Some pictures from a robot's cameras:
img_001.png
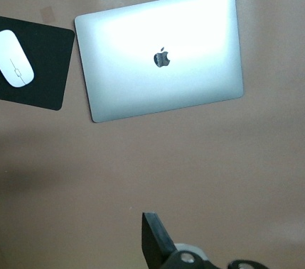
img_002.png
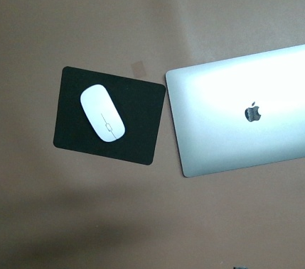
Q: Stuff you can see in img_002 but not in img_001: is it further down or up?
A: Up.
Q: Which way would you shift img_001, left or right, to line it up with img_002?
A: Right.
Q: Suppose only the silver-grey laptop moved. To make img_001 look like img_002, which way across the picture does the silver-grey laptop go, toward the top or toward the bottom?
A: Toward the bottom.
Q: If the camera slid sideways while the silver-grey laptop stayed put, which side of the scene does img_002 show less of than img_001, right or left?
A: Right.
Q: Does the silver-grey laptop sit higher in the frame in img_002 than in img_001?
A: No.
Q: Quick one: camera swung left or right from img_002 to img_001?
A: Right.
